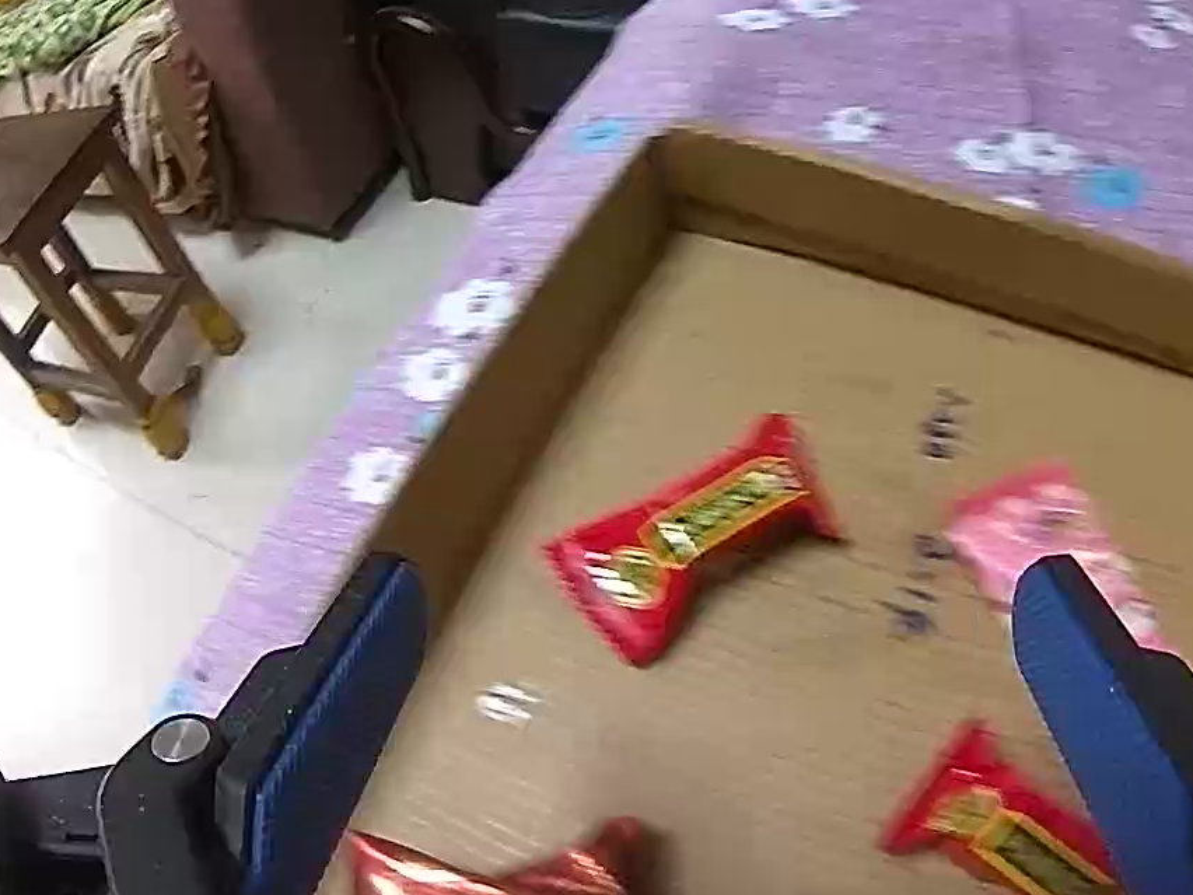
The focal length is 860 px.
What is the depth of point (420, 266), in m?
1.328
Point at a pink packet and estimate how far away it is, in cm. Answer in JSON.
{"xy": [1024, 520], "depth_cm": 18.9}
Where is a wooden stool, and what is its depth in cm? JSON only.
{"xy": [4, 203], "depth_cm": 81.1}
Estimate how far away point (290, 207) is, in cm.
131.7
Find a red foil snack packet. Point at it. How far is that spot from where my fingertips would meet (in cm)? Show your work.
Where the fingertips would meet: at (717, 549), depth ≈ 13.1 cm
Red foil snack packet: at (635, 570), depth ≈ 18.4 cm
Forward = object depth − fingertip depth = 18.4 − 13.1 = 5.3 cm
Right of the fingertips ≈ -1.8 cm
Down from the fingertips ≈ 1.9 cm
Straight-line distance = √(forward² + right² + down²) = √(5.3² + (-1.8)² + 1.9²) = 5.9 cm
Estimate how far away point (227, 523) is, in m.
1.046
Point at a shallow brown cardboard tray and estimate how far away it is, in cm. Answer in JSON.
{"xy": [735, 279], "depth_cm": 25.5}
